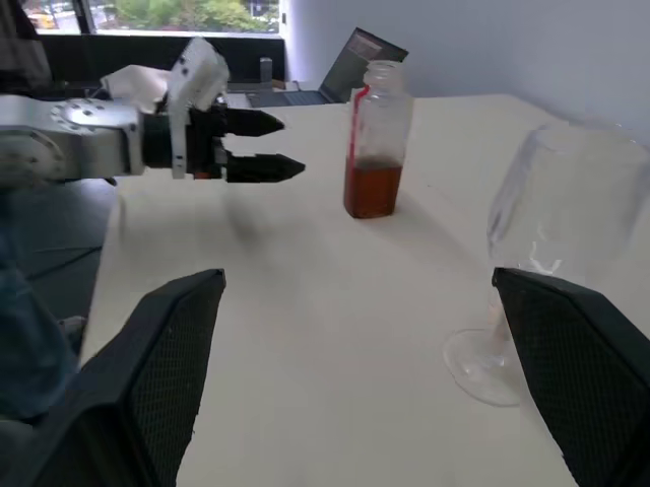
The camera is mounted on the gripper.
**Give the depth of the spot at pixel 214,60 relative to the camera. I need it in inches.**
I'd say 11.8 inches.

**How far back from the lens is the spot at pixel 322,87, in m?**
About 1.015 meters.

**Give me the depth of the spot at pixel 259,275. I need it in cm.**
The camera is 35.6 centimeters from the spot at pixel 259,275.

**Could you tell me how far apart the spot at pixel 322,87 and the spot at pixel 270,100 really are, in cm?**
About 15.2 centimeters, straight-line.

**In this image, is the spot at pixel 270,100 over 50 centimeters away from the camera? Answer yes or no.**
Yes

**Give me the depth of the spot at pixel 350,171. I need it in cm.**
I'd say 41.0 centimeters.

